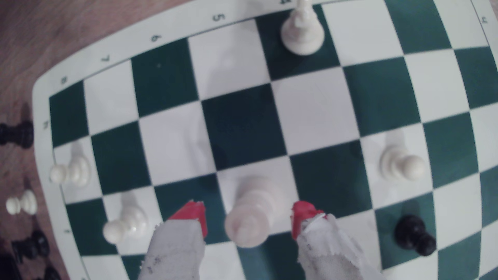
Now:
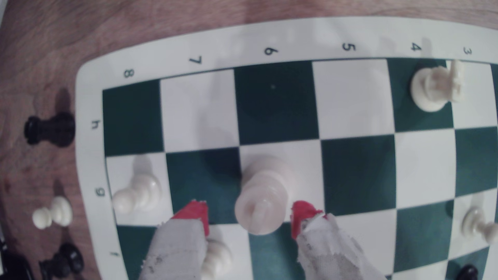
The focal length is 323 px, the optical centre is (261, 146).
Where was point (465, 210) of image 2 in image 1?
[380, 151]
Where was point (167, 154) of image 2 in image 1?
[91, 137]
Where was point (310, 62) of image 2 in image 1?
[186, 40]
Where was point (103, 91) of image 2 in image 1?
[49, 98]
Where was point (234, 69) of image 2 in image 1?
[131, 59]
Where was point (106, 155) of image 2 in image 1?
[54, 148]
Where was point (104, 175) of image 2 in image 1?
[53, 162]
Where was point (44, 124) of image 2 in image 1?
[11, 129]
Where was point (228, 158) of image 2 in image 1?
[132, 131]
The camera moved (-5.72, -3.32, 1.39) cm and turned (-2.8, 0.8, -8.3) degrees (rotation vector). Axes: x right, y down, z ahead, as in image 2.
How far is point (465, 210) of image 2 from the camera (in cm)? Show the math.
Same point in image 1: (380, 151)
Lens distortion: too large to triangulate
Estimated depth: about 14.2 cm
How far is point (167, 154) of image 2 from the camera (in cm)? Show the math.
Same point in image 1: (91, 137)
Lens distortion: too large to triangulate
Estimated depth: about 15.5 cm
